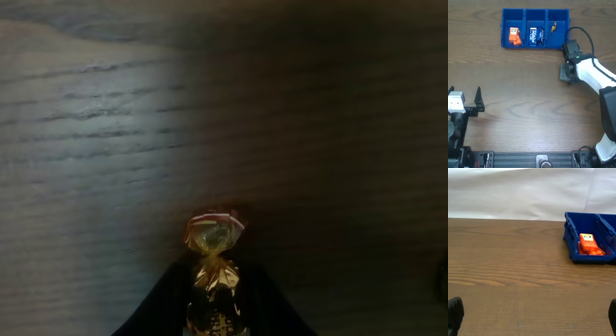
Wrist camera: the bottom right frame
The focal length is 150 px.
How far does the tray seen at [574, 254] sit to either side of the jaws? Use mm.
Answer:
right by 81 millimetres
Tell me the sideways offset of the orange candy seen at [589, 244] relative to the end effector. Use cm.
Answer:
right by 12.4 centimetres
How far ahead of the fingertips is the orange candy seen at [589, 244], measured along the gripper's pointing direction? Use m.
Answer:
0.285 metres
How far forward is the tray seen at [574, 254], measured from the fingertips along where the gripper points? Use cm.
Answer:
25.4 centimetres
